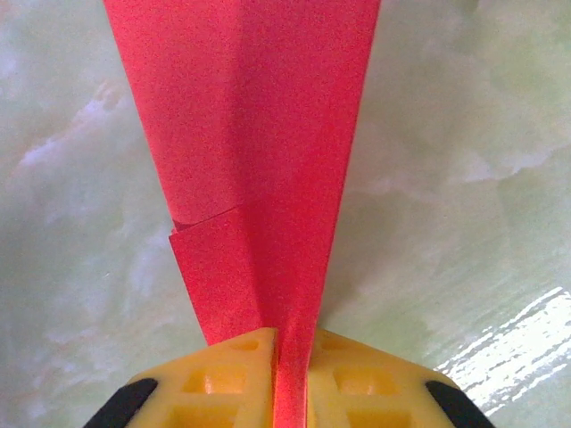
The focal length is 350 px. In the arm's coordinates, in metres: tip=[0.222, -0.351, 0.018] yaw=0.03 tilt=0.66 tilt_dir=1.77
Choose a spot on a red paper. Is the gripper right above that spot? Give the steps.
Red paper: at (246, 86)
Going straight down, the gripper lands at: (289, 322)
Offset right in the picture ≈ -0.014 m
Offset up in the picture ≈ 0.068 m
Picture right, in the arm's axes = (cos(yaw), sin(yaw)) = (cos(0.03), sin(0.03)) = (1.000, 0.030)
Picture up, in the arm's axes = (-sin(yaw), cos(yaw)) = (-0.030, 1.000)
Move = offset right × picture right + offset up × picture up = -0.014 × (1.000, 0.030) + 0.068 × (-0.030, 1.000) = (-0.016, 0.068) m
New position = tip + move = (0.222, -0.351) + (-0.016, 0.068) = (0.206, -0.283) m
Length of the move = √((-0.016)² + 0.068²) = 0.070 m
Lined up (within 0.02 m)? 0.070 ≥ 0.02, so no
